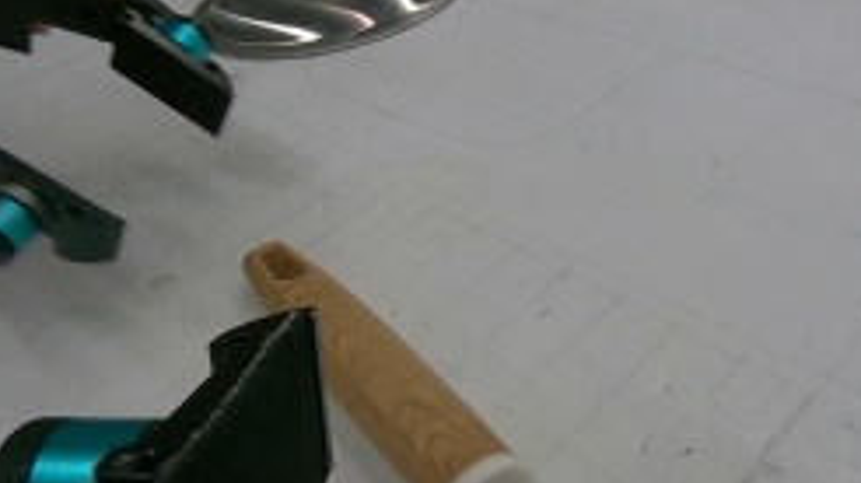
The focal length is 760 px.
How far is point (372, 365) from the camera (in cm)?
18.0
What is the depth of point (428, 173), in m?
0.272
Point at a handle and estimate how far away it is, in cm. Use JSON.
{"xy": [453, 460], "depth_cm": 15.7}
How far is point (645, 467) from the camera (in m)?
0.173
